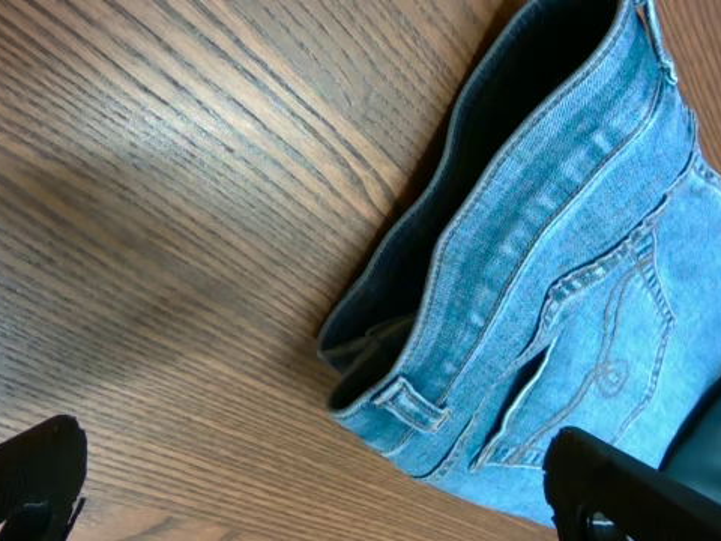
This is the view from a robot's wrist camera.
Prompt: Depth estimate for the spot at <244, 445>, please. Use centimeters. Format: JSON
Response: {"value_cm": 19.3}

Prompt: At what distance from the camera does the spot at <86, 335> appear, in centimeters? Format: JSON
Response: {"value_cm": 14.8}

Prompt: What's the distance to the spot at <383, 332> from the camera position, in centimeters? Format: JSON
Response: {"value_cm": 19.6}

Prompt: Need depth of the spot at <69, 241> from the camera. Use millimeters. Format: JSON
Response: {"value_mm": 137}

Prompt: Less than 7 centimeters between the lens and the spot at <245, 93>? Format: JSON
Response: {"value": false}

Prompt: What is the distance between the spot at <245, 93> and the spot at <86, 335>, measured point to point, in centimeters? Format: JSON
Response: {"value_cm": 9.2}

